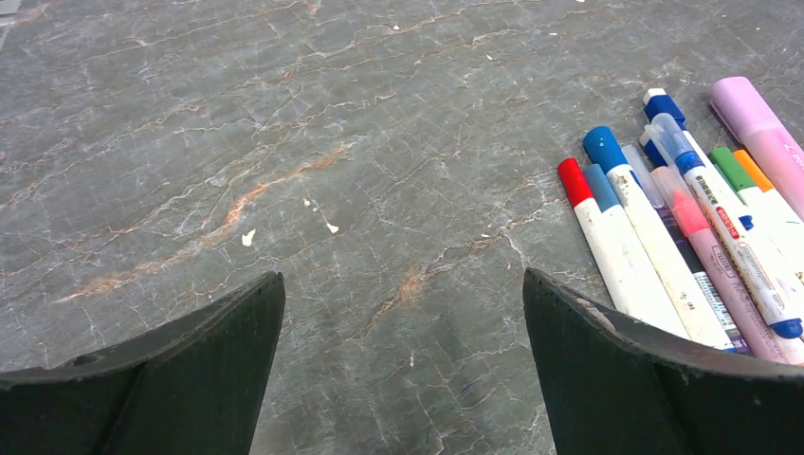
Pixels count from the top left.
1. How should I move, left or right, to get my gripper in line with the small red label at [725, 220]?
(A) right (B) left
(A)
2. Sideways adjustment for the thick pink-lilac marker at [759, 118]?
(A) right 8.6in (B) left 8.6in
(A)
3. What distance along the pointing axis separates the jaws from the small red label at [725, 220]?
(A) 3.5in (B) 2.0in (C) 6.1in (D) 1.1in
(B)
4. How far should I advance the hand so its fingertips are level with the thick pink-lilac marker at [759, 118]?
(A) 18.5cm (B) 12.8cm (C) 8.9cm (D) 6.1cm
(B)
